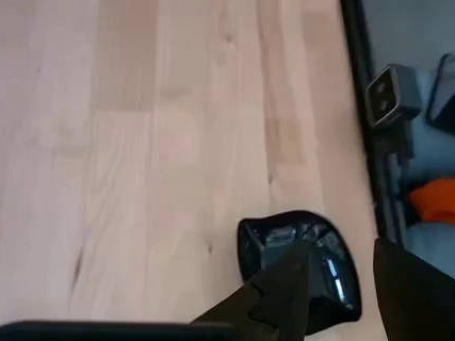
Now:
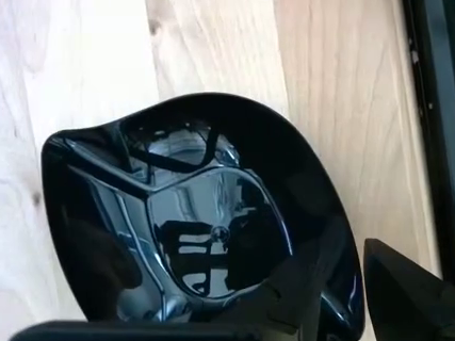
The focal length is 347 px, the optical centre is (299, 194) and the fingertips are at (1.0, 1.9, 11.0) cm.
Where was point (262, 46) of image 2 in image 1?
[315, 193]
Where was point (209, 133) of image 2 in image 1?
[311, 224]
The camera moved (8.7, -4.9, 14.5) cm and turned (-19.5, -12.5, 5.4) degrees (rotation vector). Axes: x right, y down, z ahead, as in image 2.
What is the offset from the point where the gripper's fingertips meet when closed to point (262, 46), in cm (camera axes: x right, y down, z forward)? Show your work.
Same point in image 1: (315, 193)
Lens distortion: small
Corrected for the turn = (315, 193) rotated by (19.5, 12.5, -5.4) degrees = (391, 62)
Disparity in x = 391 - 262 = 129 px
Pixels from centre = 391 - 299 = 92 px
Depth = (focal length × move right - pixels from centre × move ahead) / disparity = (347 × 8.7 - 92 × 14.5) / 129 = (3018.9 - 1334) / 129 = 1684.9 / 129 = 13.1 cm
Right of the camera = (x - centre x) × depth / focal length = (262 - 299) × 13.1 / 347 = -1.4 cm
Down from the camera = (y - centre y) × depth / focal length = (46 - 194) × 13.1 / 347 = -5.6 cm
Offset = (right, down, depth) - fingertips = (-1.4, -5.6, 13.1) - (1.0, 1.9, 11.0) = (-2.4, -7.5, 2.1) cm
Is that point where the fingertips would close? no
